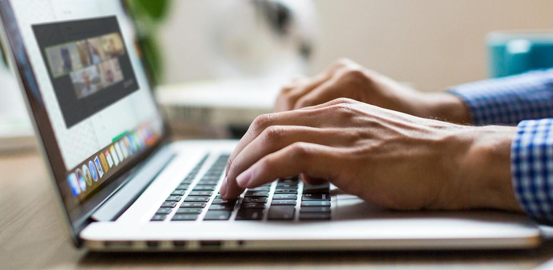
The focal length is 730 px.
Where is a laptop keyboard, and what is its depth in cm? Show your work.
Location: (248, 203)
Endpoints: (167, 198), (329, 201)
Size in the image = sqrt((329 - 167)^2 + (201 - 198)^2) = 162 px
Physical size: about 10.5 cm
Depth = focal length * physical size / size in the image = 730 * 10.5 / 162 = 47.3 cm
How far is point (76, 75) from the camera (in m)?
0.501
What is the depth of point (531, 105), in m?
0.648
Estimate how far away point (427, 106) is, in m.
0.633
